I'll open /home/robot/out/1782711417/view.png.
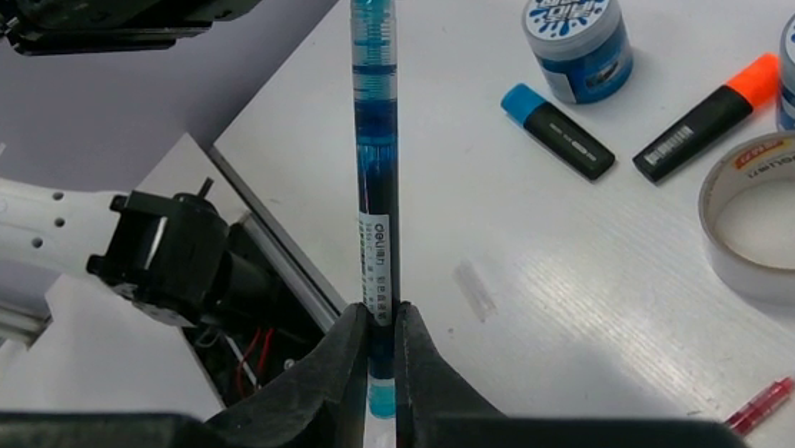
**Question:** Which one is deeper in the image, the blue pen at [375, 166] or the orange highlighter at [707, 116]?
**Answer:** the orange highlighter

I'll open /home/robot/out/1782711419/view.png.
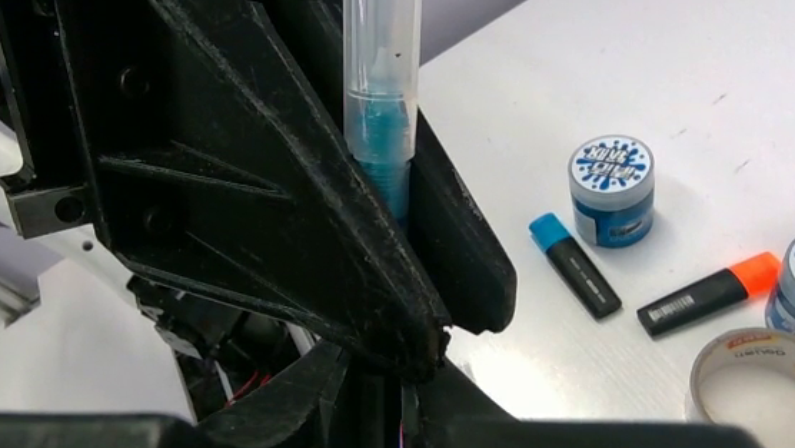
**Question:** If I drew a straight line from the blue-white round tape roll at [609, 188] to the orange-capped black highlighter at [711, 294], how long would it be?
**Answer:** approx. 10.5 centimetres

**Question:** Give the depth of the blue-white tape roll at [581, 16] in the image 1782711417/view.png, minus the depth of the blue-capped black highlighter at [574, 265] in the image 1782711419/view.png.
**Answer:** -8.3 centimetres

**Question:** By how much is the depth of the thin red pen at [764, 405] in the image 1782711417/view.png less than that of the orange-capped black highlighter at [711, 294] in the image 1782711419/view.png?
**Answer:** 11.7 centimetres

